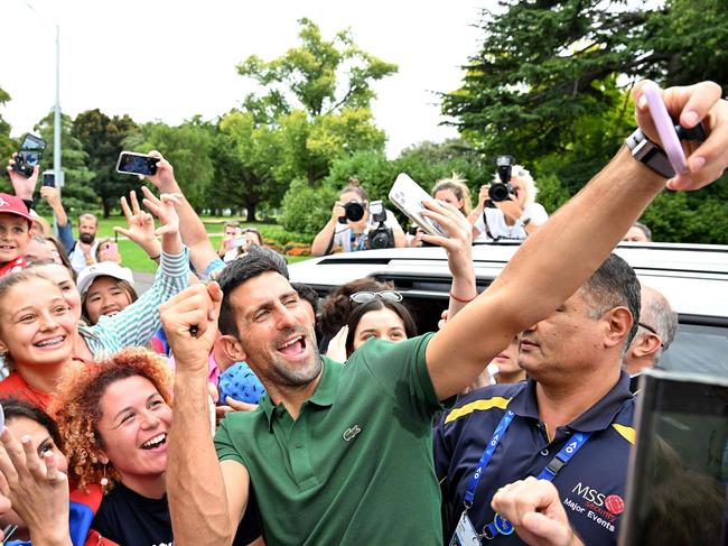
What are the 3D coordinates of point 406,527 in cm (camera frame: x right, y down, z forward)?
(11, 68, 181)

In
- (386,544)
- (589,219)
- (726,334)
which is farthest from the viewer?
(726,334)

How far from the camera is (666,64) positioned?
70.6 ft

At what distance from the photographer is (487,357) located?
1.68 metres

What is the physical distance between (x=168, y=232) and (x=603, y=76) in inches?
881

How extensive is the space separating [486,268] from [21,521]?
2319 millimetres

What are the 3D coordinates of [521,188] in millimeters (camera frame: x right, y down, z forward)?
(1381, -737, 5969)

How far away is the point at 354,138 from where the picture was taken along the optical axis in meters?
45.6

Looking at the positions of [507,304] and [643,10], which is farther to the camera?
[643,10]

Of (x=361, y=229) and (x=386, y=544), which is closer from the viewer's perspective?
(x=386, y=544)

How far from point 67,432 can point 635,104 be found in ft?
6.64

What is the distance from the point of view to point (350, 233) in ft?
22.8

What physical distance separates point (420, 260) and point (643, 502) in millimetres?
3314

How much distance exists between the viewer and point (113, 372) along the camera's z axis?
8.00ft

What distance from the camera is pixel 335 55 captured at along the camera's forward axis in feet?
176

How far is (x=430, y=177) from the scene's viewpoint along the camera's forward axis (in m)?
23.8

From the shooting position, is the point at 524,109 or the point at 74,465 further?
the point at 524,109

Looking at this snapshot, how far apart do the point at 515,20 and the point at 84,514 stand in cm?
2299

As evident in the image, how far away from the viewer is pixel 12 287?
2883 millimetres

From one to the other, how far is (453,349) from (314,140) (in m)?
44.7

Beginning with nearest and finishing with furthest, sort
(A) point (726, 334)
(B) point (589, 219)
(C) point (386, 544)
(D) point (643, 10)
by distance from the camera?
(B) point (589, 219)
(C) point (386, 544)
(A) point (726, 334)
(D) point (643, 10)

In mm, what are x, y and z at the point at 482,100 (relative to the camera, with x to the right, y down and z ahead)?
(3937, -5747, 22656)

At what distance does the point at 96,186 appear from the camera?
199 feet
